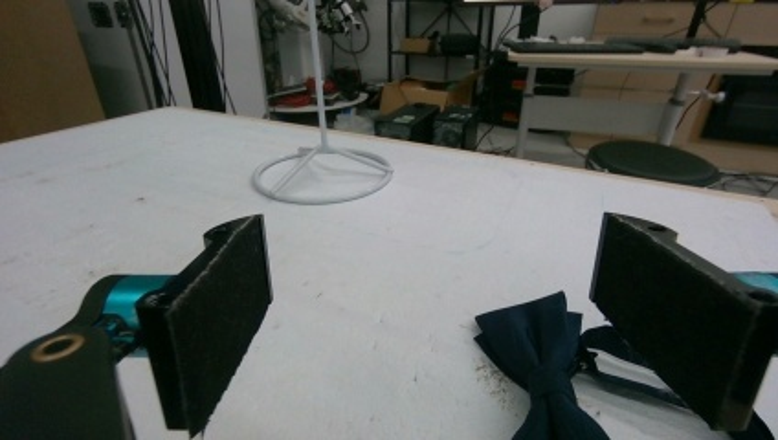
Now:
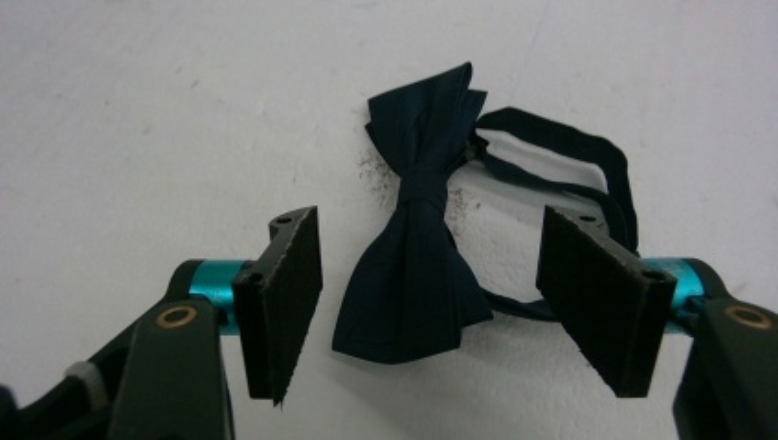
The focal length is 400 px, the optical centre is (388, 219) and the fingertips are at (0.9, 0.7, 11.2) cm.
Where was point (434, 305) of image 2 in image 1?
out of view
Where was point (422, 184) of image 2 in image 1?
[555, 378]
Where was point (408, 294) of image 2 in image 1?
out of view
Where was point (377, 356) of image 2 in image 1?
out of view
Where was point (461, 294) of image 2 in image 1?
out of view
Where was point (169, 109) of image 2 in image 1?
[297, 311]
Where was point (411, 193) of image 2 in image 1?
[548, 386]
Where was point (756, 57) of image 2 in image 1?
out of view
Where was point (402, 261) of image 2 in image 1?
out of view
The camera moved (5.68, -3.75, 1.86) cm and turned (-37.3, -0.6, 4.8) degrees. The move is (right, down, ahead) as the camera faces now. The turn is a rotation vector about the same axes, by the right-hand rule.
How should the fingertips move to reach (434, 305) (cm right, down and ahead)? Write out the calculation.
Same point in image 1: out of view, so can't triangulate
Depth ≈ 11.1 cm
Right of the camera = (x − centre x) × depth ÷ focal length = (434 − 388) × 11.1 ÷ 400 = 1.3 cm
Down from the camera = (y − centre y) × depth ÷ focal length = (305 − 219) × 11.1 ÷ 400 = 2.4 cm
Offset = (right, down, depth) − fingertips = (1.3, 2.4, 11.1) − (0.9, 0.7, 11.2) = (0.4, 1.7, -0.1) cm
Between the fingers? maybe
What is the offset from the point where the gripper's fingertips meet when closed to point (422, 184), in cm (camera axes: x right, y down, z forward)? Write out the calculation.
Same point in image 1: (555, 378)
Lens distortion: small
Corrected for the turn = (555, 378) rotated by (37.3, 0.6, -4.8) degrees = (557, 93)
Parallax in x = 557 − 422 = 135 px
Pixels from centre = 557 − 388 = 169 px
Depth = (focal length × move right − pixels from centre × move ahead) ÷ parallax = (400 × 5.68 − 169 × 1.86) ÷ 135 = (2272 − 314.34) ÷ 135 = 1957.66 ÷ 135 = 14.5 cm
Right of the camera = (x − centre x) × depth ÷ focal length = (422 − 388) × 14.5 ÷ 400 = 1.2 cm
Down from the camera = (y − centre y) × depth ÷ focal length = (184 − 219) × 14.5 ÷ 400 = -1.3 cm
Offset = (right, down, depth) − fingertips = (1.2, -1.3, 14.5) − (0.9, 0.7, 11.2) = (0.3, -2.0, 3.3) cm
Between the fingers? no
